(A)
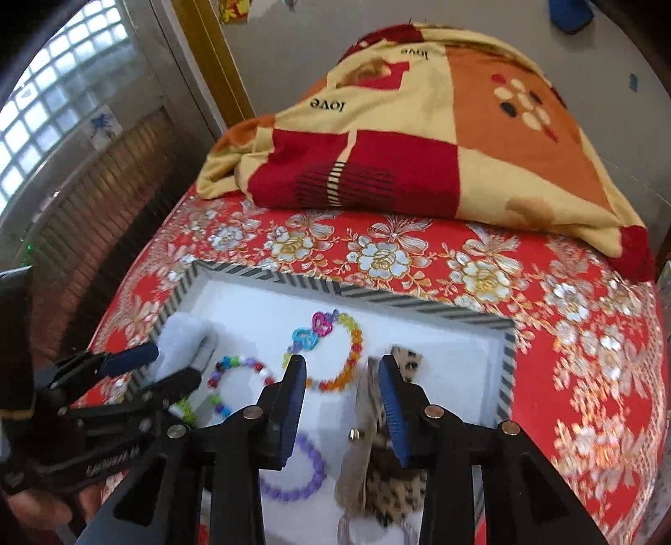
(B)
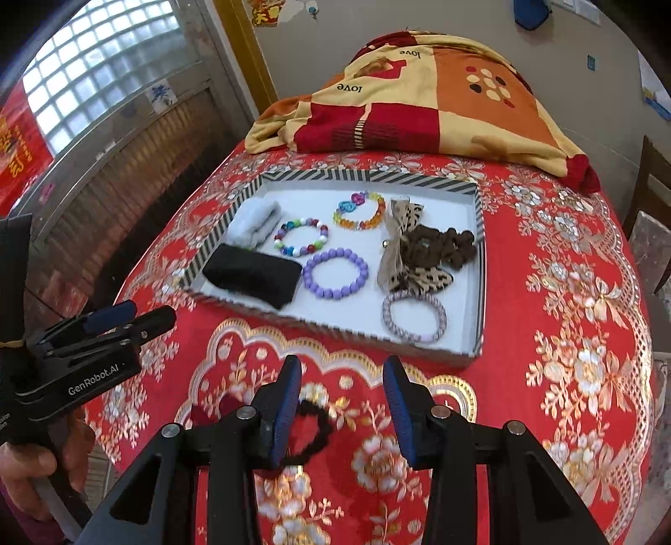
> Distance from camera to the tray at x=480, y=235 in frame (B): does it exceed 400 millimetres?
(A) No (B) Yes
(A)
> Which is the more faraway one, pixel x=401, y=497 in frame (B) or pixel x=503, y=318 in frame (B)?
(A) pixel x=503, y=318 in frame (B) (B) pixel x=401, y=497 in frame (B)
(A)
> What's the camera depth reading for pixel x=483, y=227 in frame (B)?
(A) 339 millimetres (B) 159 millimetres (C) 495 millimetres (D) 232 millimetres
(D)
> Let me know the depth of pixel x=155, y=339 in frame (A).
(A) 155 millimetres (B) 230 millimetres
(B)
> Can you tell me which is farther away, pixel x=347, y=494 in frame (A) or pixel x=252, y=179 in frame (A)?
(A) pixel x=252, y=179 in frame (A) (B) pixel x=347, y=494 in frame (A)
(A)
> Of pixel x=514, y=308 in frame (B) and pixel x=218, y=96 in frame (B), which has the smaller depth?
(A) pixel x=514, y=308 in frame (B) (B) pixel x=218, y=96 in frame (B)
(A)
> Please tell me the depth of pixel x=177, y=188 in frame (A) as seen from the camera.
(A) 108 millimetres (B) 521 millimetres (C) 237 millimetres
(B)
